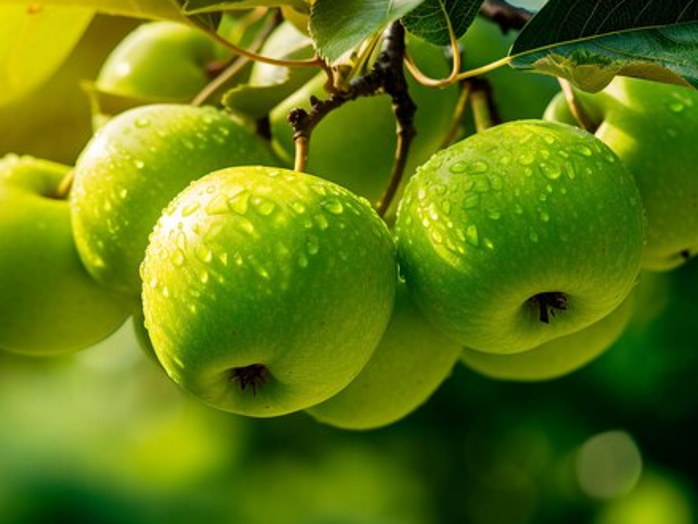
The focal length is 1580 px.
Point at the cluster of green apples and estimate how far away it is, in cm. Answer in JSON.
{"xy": [321, 240], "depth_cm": 48.5}
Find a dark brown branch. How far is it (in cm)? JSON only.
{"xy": [397, 108], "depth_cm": 55.1}
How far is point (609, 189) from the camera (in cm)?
49.9
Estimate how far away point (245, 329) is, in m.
0.48
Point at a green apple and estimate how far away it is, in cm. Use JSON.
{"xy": [265, 288], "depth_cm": 48.0}
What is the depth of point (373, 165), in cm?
59.0
